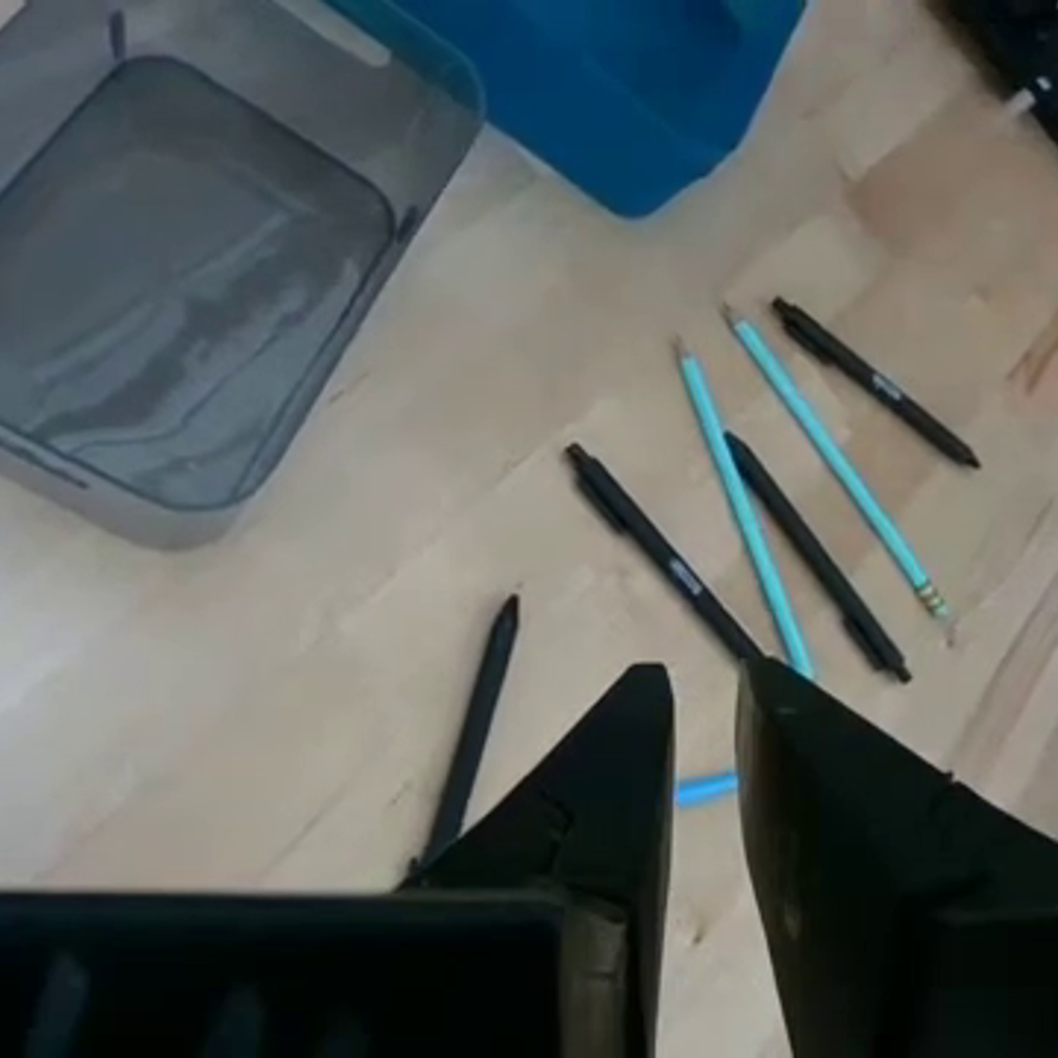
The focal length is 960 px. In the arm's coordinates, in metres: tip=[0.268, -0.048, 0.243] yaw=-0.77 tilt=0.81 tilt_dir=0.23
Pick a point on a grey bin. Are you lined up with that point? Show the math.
Grey bin: at (86, 274)
Going straight down, the gripper lands at: (257, 795)
Offset right in the picture ≈ -0.078 m
Offset up in the picture ≈ 0.179 m
Picture right, in the arm's axes = (cos(yaw), sin(yaw)) = (cos(-0.77), sin(-0.77)) = (0.718, -0.696)
Picture up, in the arm's axes = (-sin(yaw), cos(yaw)) = (0.696, 0.718)
Move = offset right * picture right + offset up * picture up = -0.078 * (0.718, -0.696) + 0.179 * (0.696, 0.718) = (0.069, 0.183) m
Goal = tip + move = (0.268, -0.048) + (0.069, 0.183) = (0.337, 0.135) m
Distance to move = sqrt(0.069^2 + 0.183^2) = 0.196 m
Lined up (within 0.02 m)? 0.196 >= 0.02, so no
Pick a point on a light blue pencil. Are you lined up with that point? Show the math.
Light blue pencil: at (750, 339)
Going straight down, the gripper lands at: (257, 795)
Offset right in the picture ≈ 0.205 m
Offset up in the picture ≈ 0.217 m
Picture right, in the arm's axes = (cos(yaw), sin(yaw)) = (cos(-0.77), sin(-0.77)) = (0.718, -0.696)
Picture up, in the arm's axes = (-sin(yaw), cos(yaw)) = (0.696, 0.718)
Move = offset right * picture right + offset up * picture up = 0.205 * (0.718, -0.696) + 0.217 * (0.696, 0.718) = (0.298, 0.013) m
Goal = tip + move = (0.268, -0.048) + (0.298, 0.013) = (0.566, -0.035) m
Distance to move = sqrt(0.298^2 + 0.013^2) = 0.298 m
Lined up (within 0.02 m)? 0.298 >= 0.02, so no
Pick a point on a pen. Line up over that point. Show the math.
Pen: at (862, 627)
Going straight down, the gripper lands at: (257, 795)
Offset right in the picture ≈ 0.259 m
Offset up in the picture ≈ 0.080 m
Picture right, in the arm's axes = (cos(yaw), sin(yaw)) = (cos(-0.77), sin(-0.77)) = (0.718, -0.696)
Picture up, in the arm's axes = (-sin(yaw), cos(yaw)) = (0.696, 0.718)
Move = offset right * picture right + offset up * picture up = 0.259 * (0.718, -0.696) + 0.080 * (0.696, 0.718) = (0.242, -0.123) m
Goal = tip + move = (0.268, -0.048) + (0.242, -0.123) = (0.510, -0.171) m
Distance to move = sqrt(0.242^2 + (-0.123)^2) = 0.271 m
Already lined up (within 0.02 m)? 0.271 >= 0.02, so no
